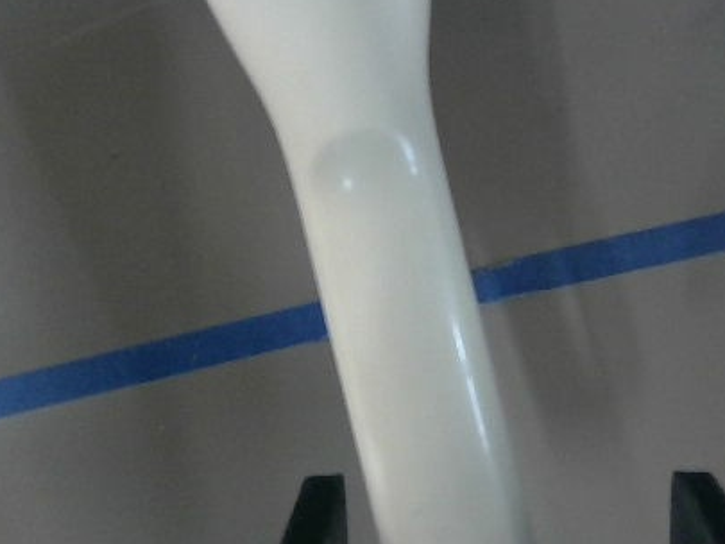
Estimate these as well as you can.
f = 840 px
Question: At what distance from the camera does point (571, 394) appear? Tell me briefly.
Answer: From where the picture was taken, point (571, 394) is about 20.2 centimeters away.

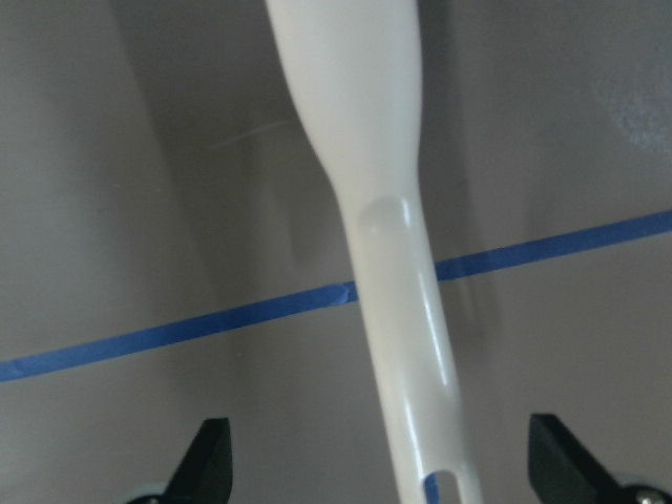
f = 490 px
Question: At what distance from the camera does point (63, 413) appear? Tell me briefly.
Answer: From where the picture was taken, point (63, 413) is about 23.2 centimeters away.

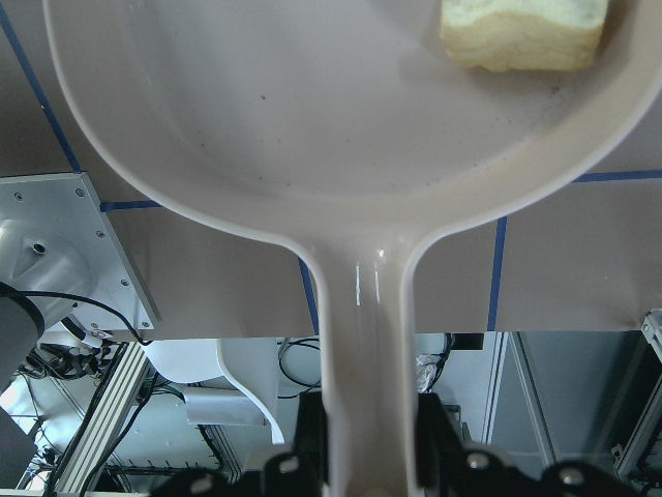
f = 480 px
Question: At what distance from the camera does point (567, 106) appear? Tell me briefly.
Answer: From where the picture was taken, point (567, 106) is about 19.0 centimeters away.

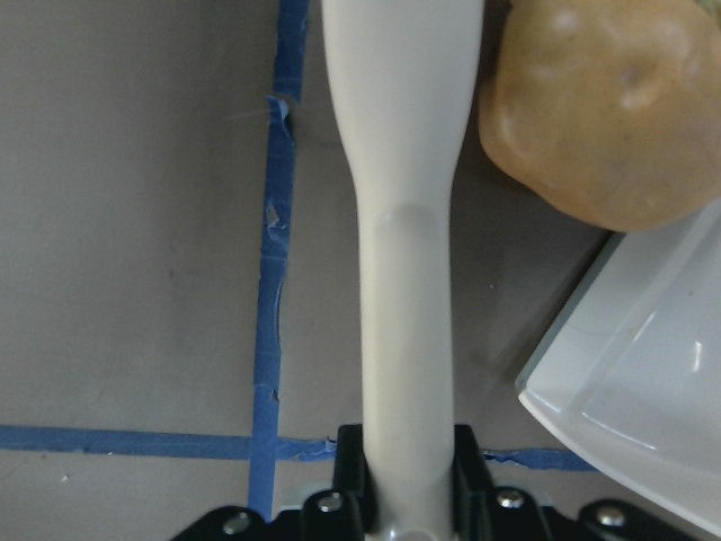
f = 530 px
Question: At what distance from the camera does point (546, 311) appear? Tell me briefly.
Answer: From where the picture was taken, point (546, 311) is about 20.7 centimeters away.

